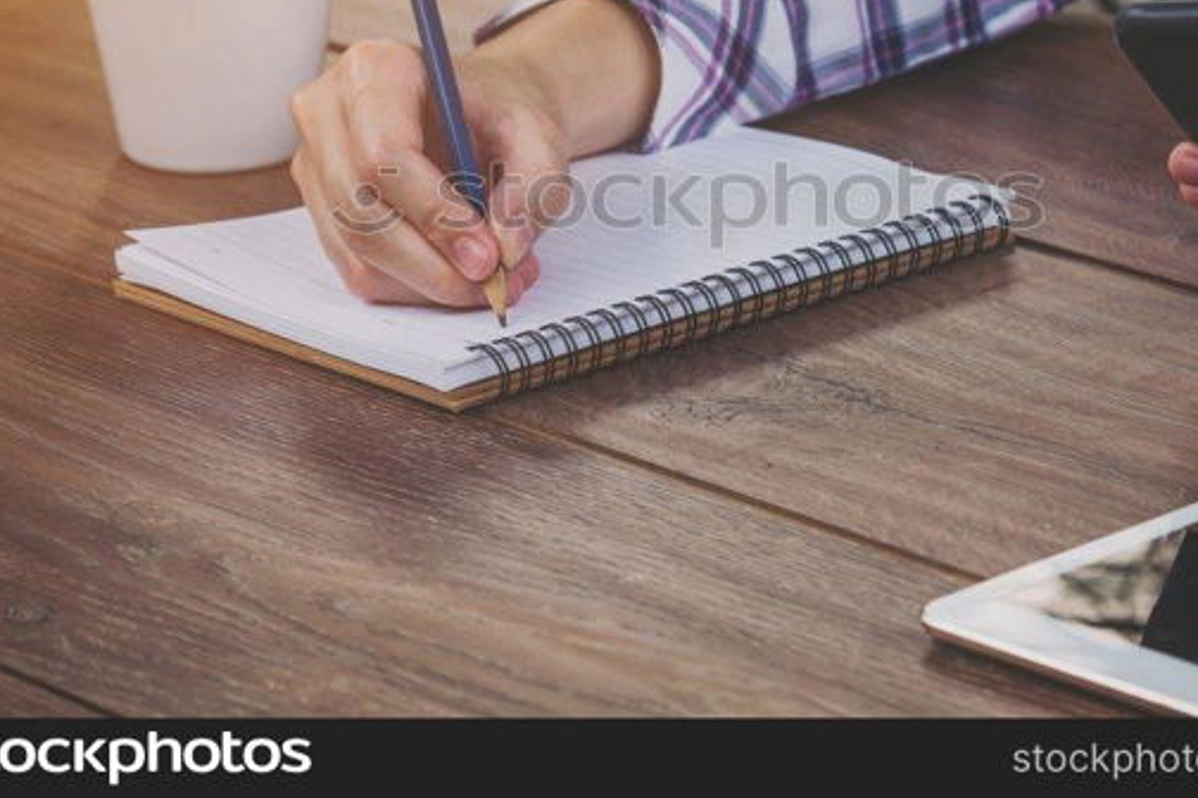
[request] I'd like the distance from the camera to the pencil at (436, 46). (in inches)
[reply] 36.8 in
[request] I'd like the distance from the camera to the shirt cuff at (664, 29). (in inches)
[reply] 42.1 in
[request] I'd like the distance from the camera to the spiral notebook at (595, 264). (in inches)
[reply] 37.1 in
[request] Please determine how far apart the shirt cuff at (664, 29) and the pencil at (436, 46) are. (in inches)
[reply] 5.9 in
